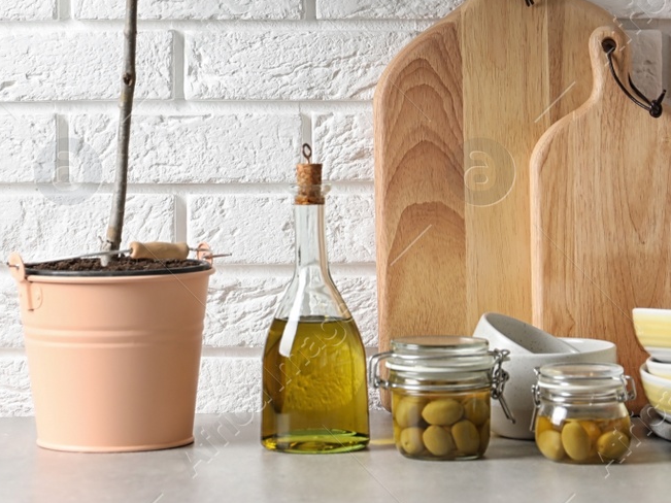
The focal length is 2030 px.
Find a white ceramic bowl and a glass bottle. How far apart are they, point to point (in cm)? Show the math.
White ceramic bowl: pixel (531, 365), depth ≈ 167.2 cm
Glass bottle: pixel (312, 343), depth ≈ 166.9 cm
Difference across the image ≈ 18.2 cm
Depth difference = 167.2 − 166.9 = 0.3 cm
Distance = √(difference across the image² + depth difference²) = √(18.2² + 0.3²) = 18.2 cm
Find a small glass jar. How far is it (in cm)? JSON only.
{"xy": [440, 393], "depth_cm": 162.8}
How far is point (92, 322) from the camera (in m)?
1.648
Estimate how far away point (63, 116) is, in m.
1.838
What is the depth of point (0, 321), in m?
1.823
